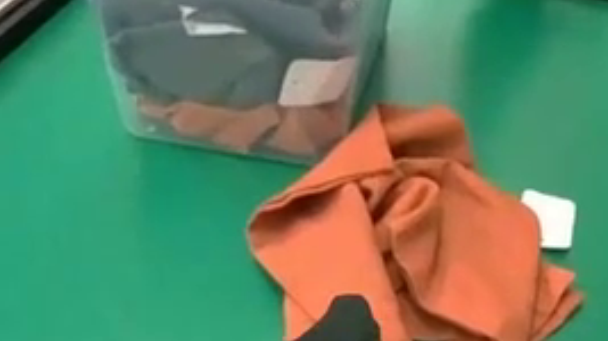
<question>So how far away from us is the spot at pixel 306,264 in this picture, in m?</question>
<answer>0.397 m.</answer>
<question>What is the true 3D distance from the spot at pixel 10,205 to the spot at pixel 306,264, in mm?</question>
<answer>186 mm.</answer>
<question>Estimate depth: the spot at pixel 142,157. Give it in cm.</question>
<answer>50.2 cm.</answer>
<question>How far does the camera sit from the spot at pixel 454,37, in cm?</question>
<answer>63.7 cm.</answer>
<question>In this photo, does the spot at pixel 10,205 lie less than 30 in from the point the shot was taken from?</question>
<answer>Yes.</answer>
